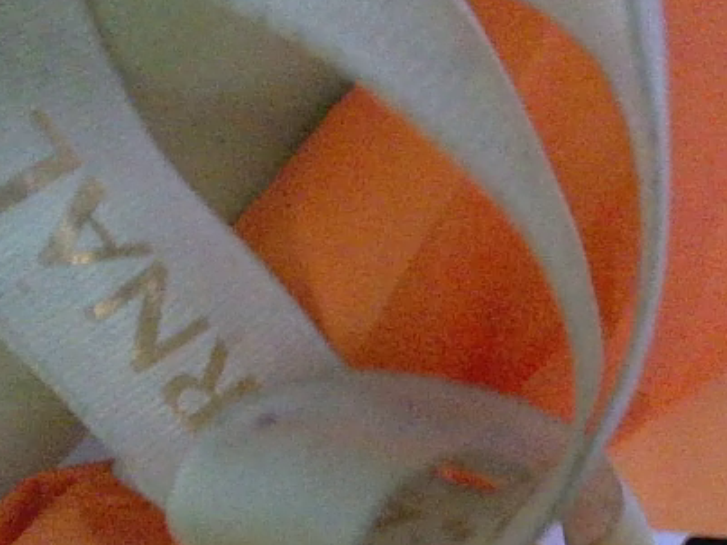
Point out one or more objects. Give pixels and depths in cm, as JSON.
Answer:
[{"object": "ribbon", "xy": [145, 307], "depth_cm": 7.7}]

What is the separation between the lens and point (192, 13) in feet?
0.25

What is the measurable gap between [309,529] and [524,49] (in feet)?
0.17

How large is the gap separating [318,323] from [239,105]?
0.092ft

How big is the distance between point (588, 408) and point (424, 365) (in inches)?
0.78

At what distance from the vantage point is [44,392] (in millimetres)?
102

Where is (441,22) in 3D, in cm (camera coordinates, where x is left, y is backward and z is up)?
(-0.7, -6.6, 2.3)

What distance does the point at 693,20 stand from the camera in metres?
0.07

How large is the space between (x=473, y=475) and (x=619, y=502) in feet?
0.07

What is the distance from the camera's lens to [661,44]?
67mm

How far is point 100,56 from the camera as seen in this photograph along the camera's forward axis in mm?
72

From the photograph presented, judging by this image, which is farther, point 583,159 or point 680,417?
point 680,417

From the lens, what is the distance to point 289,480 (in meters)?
0.07

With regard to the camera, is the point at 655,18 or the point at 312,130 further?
the point at 312,130

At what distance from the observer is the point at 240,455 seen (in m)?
0.08

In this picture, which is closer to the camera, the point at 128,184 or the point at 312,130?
the point at 128,184

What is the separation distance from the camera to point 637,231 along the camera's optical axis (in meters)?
0.08

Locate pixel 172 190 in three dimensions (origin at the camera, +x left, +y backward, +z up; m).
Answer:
(0.020, -0.078, 0.009)
